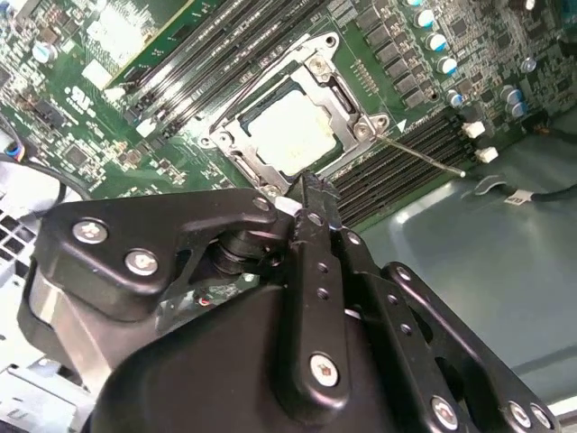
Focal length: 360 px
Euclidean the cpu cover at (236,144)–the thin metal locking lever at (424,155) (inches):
4.6
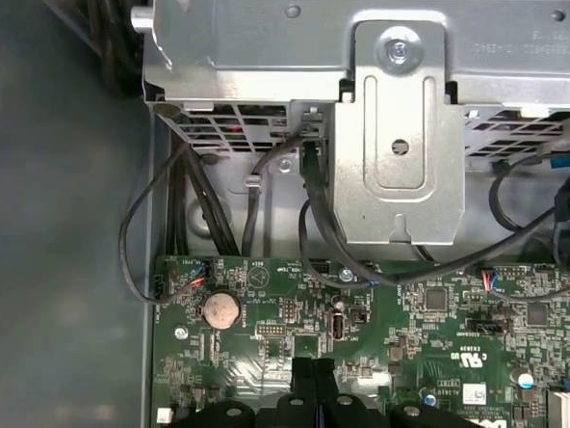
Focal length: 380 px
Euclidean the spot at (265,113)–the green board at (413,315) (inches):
5.5
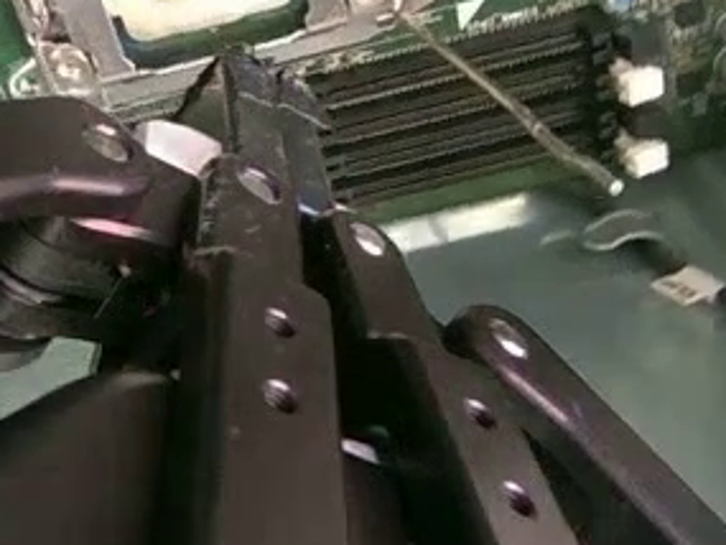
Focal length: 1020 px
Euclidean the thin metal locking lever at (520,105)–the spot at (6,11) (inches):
4.8
